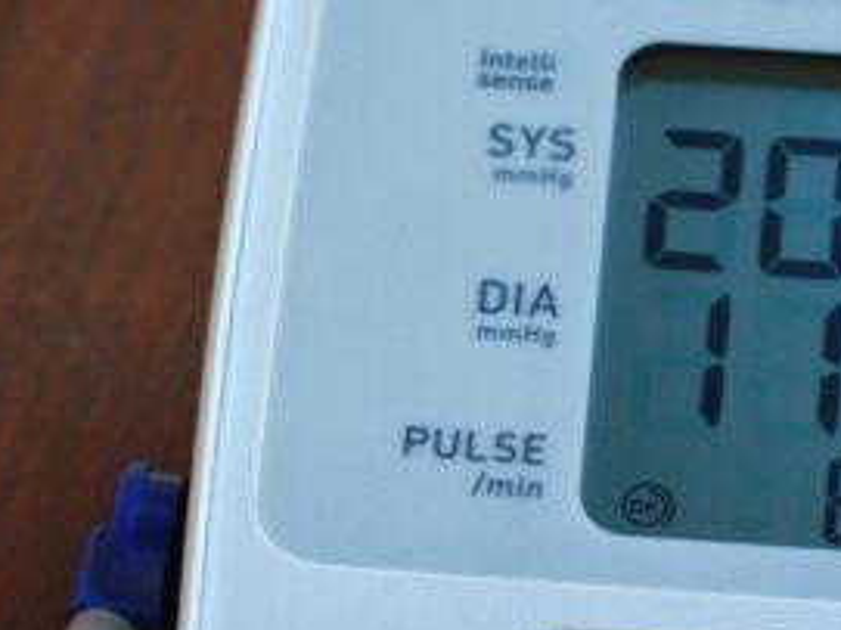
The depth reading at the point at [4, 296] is 51 cm.
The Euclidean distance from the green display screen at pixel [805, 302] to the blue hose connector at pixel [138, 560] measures 8 cm.
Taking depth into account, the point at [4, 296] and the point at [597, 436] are 8 cm apart.
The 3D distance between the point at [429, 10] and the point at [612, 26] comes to 2 cm.
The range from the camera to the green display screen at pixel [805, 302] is 47 cm.
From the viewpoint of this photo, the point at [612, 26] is 48 cm away.
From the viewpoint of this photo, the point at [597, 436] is 47 cm away.
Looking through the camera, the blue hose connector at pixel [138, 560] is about 46 cm away.
